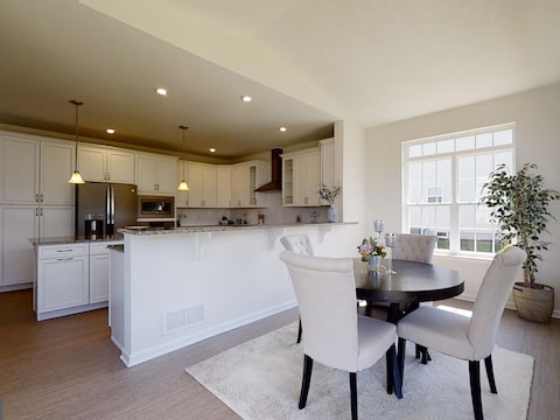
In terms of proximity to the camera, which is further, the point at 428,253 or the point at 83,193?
the point at 83,193

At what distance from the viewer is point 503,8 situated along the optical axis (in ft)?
7.42

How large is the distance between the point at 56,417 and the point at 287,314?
2.19 m

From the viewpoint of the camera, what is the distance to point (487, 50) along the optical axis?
2.71 m

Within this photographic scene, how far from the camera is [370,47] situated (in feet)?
9.81

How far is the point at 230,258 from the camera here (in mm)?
3193

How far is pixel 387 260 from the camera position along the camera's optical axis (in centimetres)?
277

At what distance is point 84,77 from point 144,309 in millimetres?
2490

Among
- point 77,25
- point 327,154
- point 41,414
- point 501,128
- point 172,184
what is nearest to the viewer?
point 41,414

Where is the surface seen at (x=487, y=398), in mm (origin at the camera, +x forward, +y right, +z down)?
(1768, 1387, 1256)

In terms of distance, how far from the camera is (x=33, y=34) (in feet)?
8.16

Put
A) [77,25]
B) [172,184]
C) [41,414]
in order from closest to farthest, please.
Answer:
1. [41,414]
2. [77,25]
3. [172,184]

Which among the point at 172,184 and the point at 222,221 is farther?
the point at 222,221

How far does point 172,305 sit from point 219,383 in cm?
92

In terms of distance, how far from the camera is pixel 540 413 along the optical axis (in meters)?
1.60

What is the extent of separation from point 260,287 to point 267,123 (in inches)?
101

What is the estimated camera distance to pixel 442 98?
3631mm

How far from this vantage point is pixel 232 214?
25.1 ft

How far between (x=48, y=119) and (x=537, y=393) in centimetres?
665

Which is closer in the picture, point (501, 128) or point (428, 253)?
point (428, 253)

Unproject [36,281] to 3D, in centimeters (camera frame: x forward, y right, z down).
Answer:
(365, -280, 84)

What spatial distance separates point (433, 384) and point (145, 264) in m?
2.49

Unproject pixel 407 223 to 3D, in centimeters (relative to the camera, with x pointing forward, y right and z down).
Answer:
(450, 212, 22)
